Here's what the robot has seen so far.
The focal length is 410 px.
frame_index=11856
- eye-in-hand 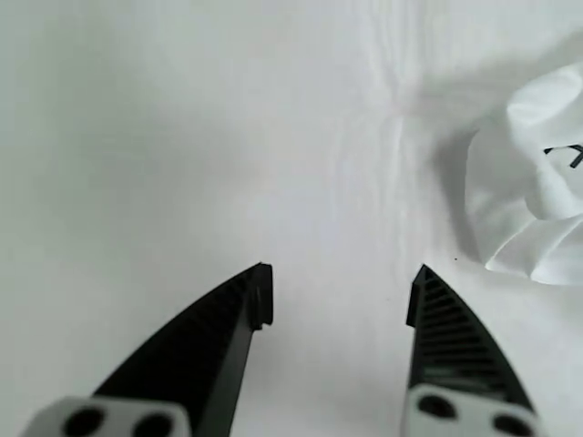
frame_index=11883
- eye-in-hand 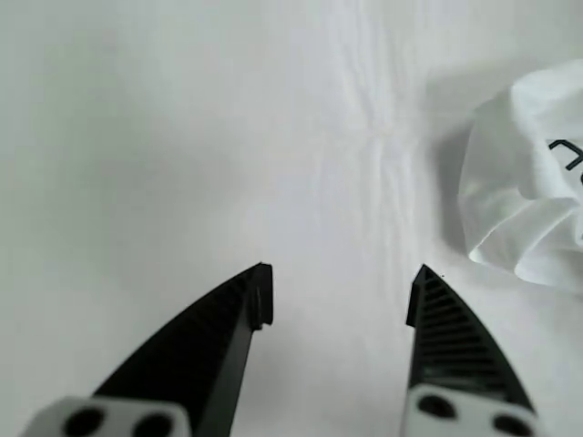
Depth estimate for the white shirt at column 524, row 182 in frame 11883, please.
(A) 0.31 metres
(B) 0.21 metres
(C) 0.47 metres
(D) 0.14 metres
(B)
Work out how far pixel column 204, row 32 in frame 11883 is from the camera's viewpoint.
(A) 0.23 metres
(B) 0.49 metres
(A)
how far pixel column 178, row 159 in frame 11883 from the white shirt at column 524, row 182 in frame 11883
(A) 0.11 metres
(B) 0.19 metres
(B)
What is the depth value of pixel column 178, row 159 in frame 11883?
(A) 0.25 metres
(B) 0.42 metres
(A)
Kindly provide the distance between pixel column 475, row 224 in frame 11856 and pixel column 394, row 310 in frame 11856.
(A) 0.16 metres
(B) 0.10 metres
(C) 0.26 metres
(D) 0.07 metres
(D)
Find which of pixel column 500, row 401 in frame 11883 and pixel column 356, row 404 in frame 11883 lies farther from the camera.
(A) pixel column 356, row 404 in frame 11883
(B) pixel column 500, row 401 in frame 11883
(A)
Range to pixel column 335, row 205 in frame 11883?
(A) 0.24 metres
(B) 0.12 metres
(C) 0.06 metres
(A)
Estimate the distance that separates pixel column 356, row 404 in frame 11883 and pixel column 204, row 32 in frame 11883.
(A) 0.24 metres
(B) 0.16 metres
(A)
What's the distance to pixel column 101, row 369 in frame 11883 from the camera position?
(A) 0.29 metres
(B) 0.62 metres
(A)
